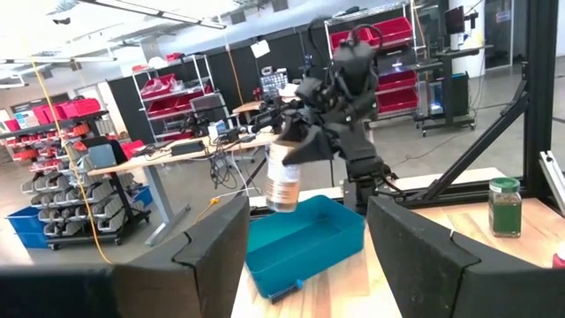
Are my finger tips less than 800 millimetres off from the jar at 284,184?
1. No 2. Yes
2.
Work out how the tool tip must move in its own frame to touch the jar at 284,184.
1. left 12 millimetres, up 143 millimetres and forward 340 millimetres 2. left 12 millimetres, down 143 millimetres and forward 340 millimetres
2.
